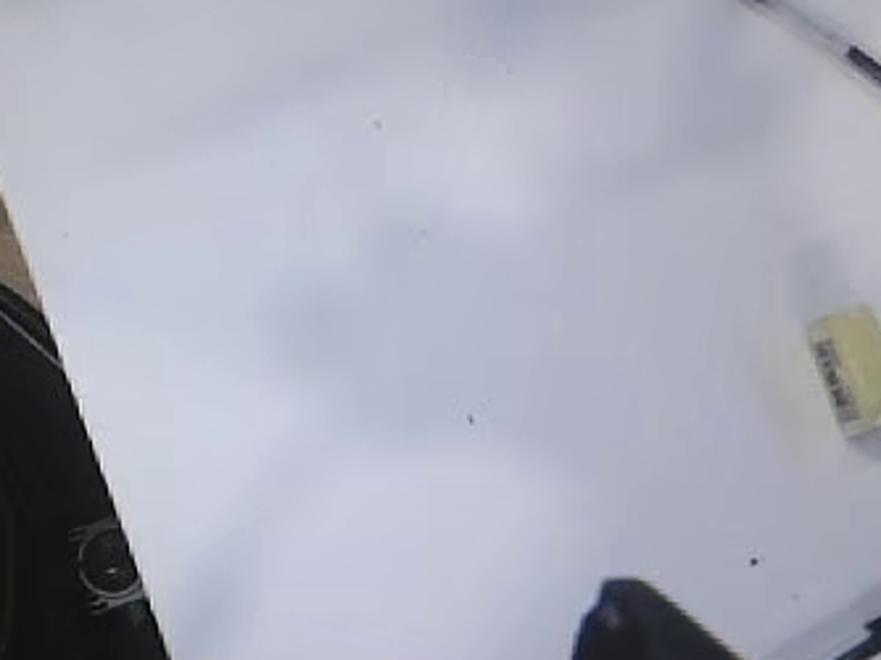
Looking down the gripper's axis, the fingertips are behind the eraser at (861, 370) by 20.1 cm.
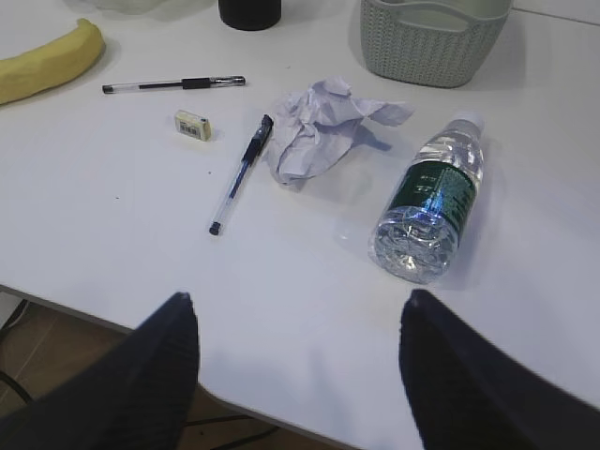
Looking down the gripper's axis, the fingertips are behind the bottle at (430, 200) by 21.2 cm.
